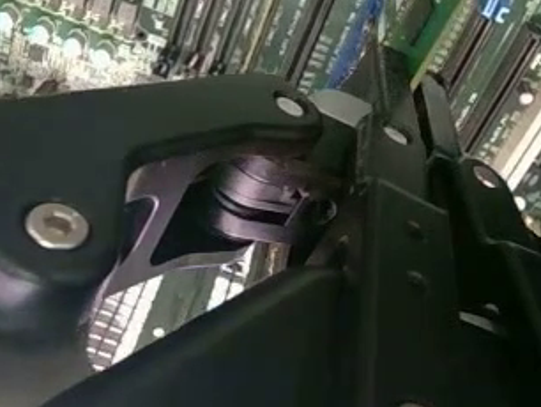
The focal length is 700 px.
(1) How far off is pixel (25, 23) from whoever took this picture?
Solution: Approx. 29.8 centimeters
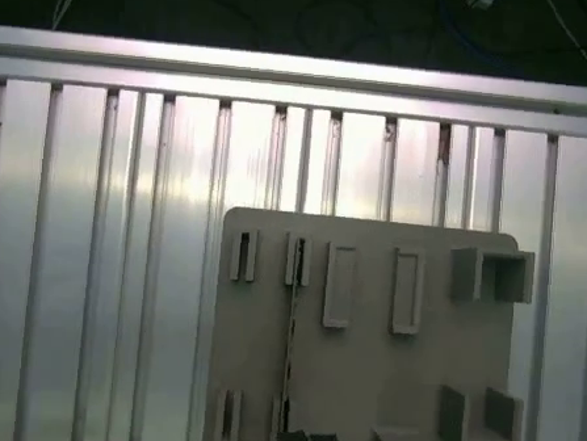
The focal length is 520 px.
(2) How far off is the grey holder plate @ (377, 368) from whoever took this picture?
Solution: Approx. 35.5 centimeters
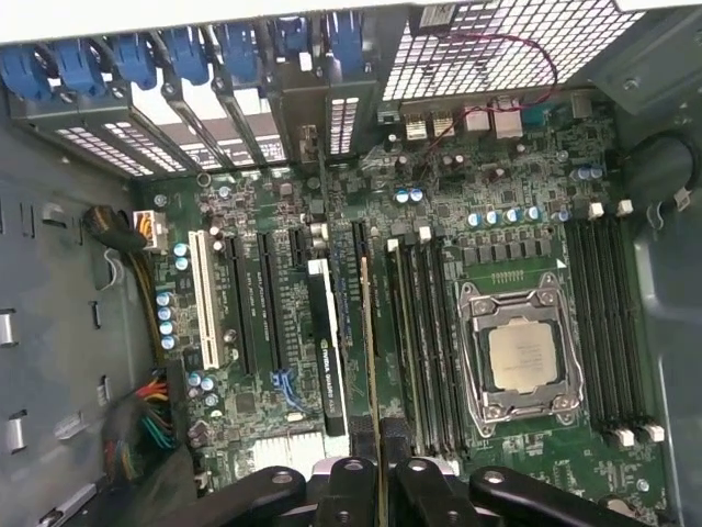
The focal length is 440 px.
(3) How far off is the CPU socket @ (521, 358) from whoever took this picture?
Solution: Approx. 28.4 centimeters
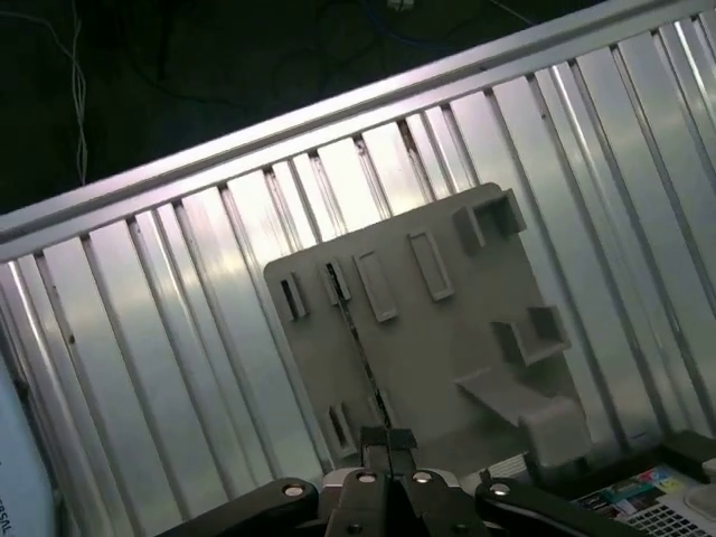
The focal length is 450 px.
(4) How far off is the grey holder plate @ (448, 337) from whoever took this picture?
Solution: Approx. 35.8 centimeters
